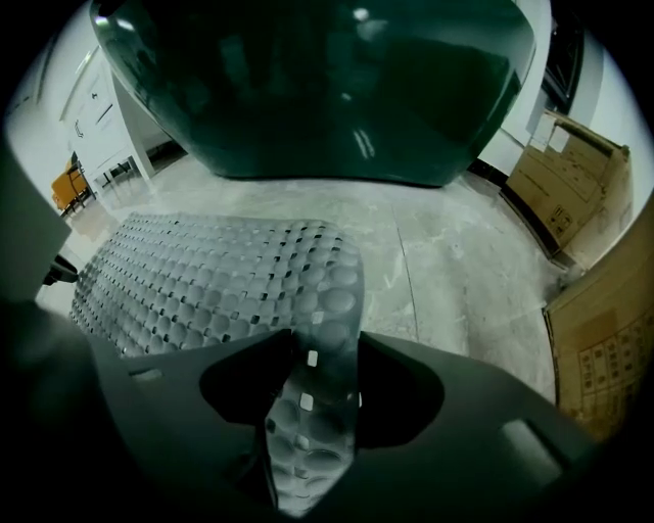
1. which is deeper the point at [205, 185] or the point at [405, 282]
point at [205, 185]
2. Please tell me the depth of the point at [231, 173] as seen from the camera. Report lengths in cm. Just the number.
31.4
3. Where along the depth axis is the point at [396, 171], counting from the camera in cm? Just the number.
31.4
4. Distance of the point at [249, 193] from the lens in cm? Just the number.
29.8
5. Find the distance between the point at [205, 185] and the point at [231, 173]. Report lengths in cm. Just the number.
9.2
6. depth from camera for the point at [408, 159]
Report lengths in cm. Just the number.
28.4
